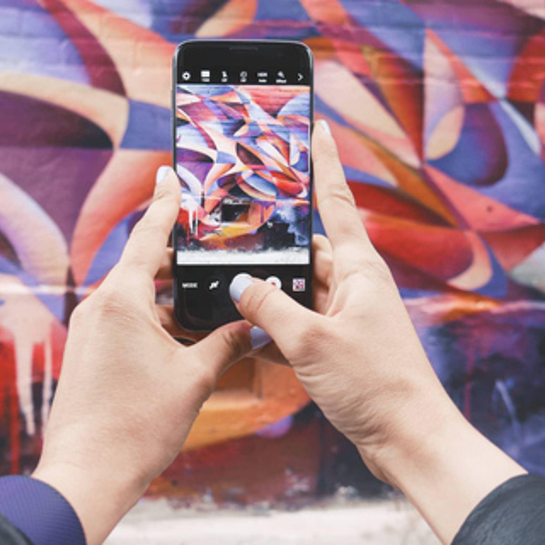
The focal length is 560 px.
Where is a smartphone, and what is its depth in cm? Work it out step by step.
Location: (240, 174)
Edge pixels: (230, 321), (251, 41)
Size in pixels = √((251 - 230)² + (321 - 41)²) = 281 px
Real size ≈ 14.6 cm
Depth = focal length × real size / size in pixels = 560 × 14.6 / 281 = 29.1 cm
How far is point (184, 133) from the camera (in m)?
0.295
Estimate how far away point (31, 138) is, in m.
0.441
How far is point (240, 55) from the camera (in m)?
0.295
